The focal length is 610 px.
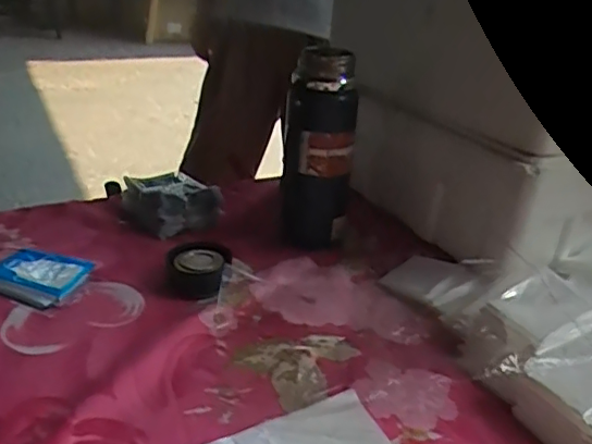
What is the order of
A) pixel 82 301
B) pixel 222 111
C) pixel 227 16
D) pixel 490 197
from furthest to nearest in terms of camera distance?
pixel 222 111 > pixel 227 16 > pixel 490 197 > pixel 82 301

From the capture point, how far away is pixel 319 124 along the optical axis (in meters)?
0.620

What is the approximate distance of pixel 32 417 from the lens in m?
0.466

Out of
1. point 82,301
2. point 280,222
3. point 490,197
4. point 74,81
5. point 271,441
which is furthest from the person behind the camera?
point 74,81

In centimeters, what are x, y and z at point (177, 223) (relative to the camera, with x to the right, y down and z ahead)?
(-13.4, 0.2, 69.6)

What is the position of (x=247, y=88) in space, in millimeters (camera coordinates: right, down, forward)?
(-88, -244, 1120)

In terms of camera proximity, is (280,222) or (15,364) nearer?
(15,364)

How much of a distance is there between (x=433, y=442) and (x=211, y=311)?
0.231 meters

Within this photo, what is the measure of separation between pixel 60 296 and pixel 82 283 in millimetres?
25

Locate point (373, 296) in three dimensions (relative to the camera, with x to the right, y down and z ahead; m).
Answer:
(0.080, 0.077, 0.630)

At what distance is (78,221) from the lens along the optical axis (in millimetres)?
710

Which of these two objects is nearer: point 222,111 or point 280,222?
point 280,222

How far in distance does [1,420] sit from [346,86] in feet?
1.402

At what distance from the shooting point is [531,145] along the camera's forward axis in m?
0.596

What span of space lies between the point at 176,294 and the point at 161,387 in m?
0.127

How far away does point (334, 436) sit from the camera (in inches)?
18.36

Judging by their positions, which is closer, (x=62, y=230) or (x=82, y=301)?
(x=82, y=301)

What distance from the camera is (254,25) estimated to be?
40.94 inches

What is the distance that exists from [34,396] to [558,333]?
0.434 meters

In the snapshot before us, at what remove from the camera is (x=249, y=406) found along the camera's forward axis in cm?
49.0

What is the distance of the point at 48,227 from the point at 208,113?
49.5 cm

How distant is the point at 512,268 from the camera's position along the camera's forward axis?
596 mm

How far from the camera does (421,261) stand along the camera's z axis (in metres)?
0.667
